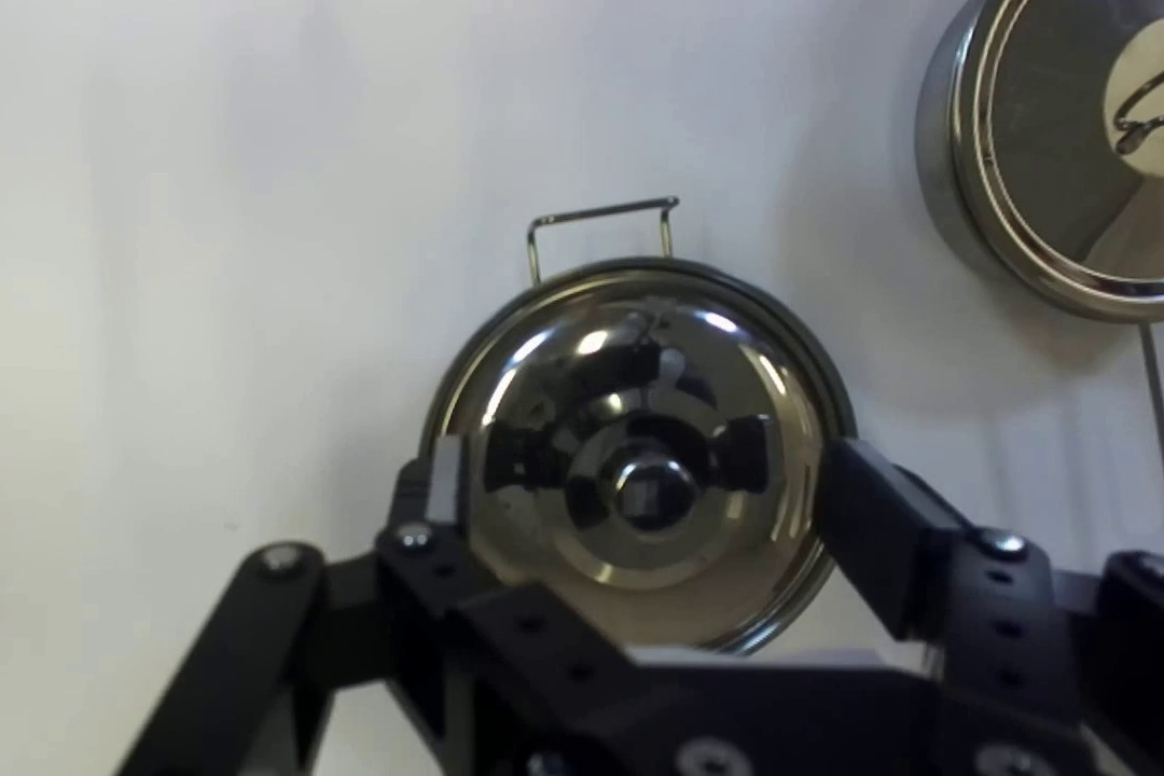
**Looking from the camera, where would a wedge on the round knob stop it from drifting sideways into the whole lid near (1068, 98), right or left?**
right

**Sweeping a ruler's edge bottom-to-top across the picture, which object does it meet first, the round knob or the whole lid?**
the round knob

**Reading the image line by line, starting at the top like a page of text, which of the round knob or the whole lid comes earlier?**
the whole lid

**In this photo, which edge of the whole lid faces toward the round knob: right or left?**
left

